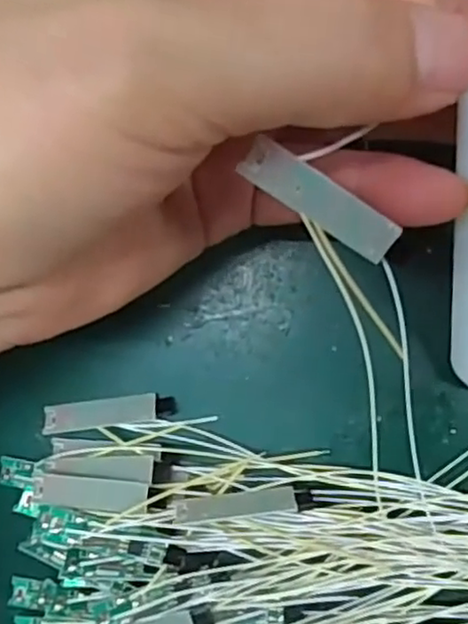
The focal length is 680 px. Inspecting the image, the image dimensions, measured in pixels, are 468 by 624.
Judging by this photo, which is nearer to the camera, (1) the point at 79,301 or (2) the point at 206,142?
(2) the point at 206,142

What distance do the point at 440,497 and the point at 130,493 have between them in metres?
0.083

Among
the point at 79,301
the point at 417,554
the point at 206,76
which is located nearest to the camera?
the point at 206,76

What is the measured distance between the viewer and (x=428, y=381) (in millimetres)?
189

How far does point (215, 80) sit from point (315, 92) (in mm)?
15

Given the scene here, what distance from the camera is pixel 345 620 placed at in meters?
0.184

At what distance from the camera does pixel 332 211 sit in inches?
4.91

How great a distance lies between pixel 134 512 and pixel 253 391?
1.80 inches

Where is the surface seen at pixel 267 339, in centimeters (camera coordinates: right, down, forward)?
(0.9, 0.8, 19.4)

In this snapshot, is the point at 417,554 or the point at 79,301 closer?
the point at 79,301

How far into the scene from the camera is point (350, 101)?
0.102 m

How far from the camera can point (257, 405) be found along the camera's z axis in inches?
7.69

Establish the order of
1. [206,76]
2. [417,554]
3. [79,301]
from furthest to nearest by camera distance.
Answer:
[417,554] > [79,301] > [206,76]

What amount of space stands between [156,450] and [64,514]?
29 mm

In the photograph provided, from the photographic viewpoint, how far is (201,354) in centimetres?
19.6

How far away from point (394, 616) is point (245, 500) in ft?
0.168

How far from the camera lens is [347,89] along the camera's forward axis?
10.1 cm

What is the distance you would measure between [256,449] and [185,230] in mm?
74

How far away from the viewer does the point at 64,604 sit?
0.623ft

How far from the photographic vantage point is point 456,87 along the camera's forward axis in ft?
0.362

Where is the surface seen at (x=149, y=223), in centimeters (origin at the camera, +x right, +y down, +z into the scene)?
(-1.8, -1.8, 14.3)

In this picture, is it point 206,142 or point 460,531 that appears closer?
point 206,142

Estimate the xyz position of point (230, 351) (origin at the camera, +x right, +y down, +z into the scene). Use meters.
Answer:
(-0.001, 0.011, 0.195)
